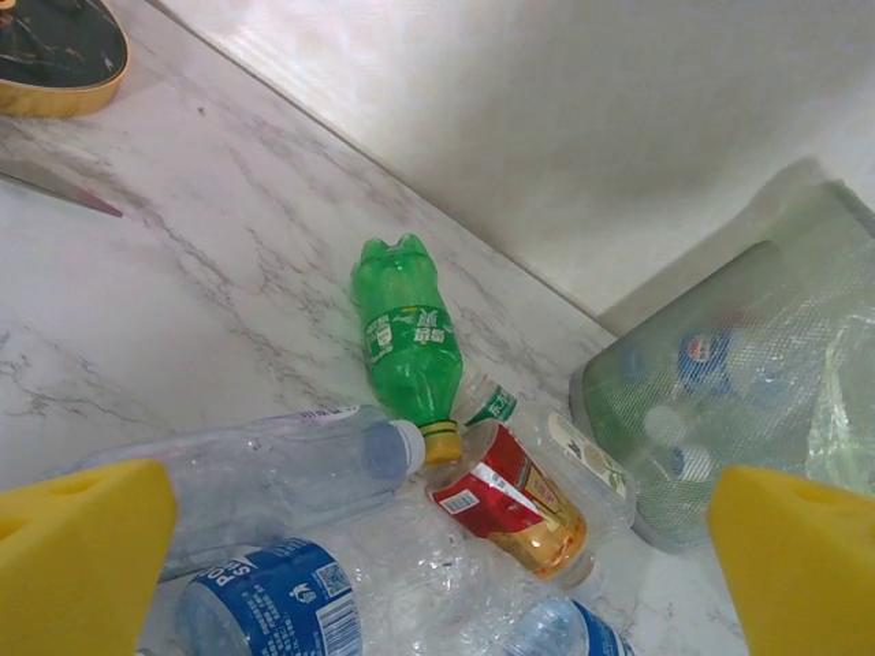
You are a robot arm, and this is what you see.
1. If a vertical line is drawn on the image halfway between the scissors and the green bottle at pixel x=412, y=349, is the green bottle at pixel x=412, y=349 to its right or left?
right
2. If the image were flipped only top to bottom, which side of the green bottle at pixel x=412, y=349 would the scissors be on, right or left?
left
